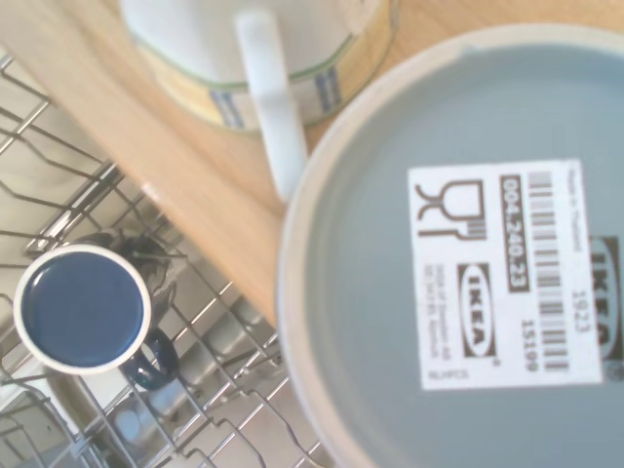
(1) Find the distance between the dark navy mug and the camera.
Solution: Approximately 37.6 cm.
(2) depth of the point at x=81, y=74
Solution: Approximately 18.4 cm.
(3) What distance is the point at x=114, y=171 from the camera at?
Solution: Approximately 46.9 cm.
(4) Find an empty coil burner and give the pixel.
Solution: No empty coil burner in view, so I can't say.
